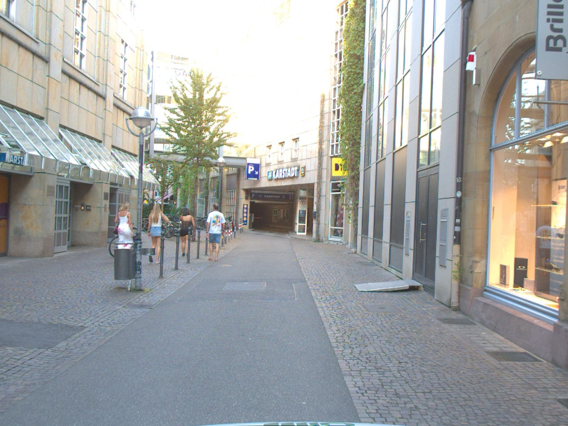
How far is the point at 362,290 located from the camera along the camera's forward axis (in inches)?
458

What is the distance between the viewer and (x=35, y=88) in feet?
51.8

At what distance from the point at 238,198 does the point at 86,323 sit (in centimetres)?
3911

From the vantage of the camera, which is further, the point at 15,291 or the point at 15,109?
the point at 15,109

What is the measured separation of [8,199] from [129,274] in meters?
7.13

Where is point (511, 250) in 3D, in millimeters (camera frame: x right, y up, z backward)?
(3557, -562, -9015)

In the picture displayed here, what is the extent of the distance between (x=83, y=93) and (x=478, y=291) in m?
15.3

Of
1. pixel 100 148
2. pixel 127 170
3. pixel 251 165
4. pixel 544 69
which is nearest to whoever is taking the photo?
pixel 544 69

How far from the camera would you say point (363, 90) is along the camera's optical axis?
22591 mm

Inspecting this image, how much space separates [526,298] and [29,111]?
1326 cm

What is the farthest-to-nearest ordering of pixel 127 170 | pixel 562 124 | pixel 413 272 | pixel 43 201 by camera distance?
pixel 127 170
pixel 43 201
pixel 413 272
pixel 562 124

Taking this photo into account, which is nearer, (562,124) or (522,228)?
(562,124)

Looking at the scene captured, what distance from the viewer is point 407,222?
13.5 m

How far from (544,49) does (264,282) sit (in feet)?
27.4

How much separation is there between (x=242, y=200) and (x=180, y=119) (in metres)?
17.7

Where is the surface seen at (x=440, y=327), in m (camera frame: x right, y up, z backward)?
(2.15, -1.51, -7.93)

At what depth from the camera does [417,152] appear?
12.8 meters

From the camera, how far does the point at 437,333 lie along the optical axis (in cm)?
749

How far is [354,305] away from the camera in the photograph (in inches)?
382

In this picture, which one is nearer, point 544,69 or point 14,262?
point 544,69

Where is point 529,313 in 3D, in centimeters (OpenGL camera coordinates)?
(311, -121, -728)

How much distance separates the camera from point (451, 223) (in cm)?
990

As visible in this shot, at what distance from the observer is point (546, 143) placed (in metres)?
7.77
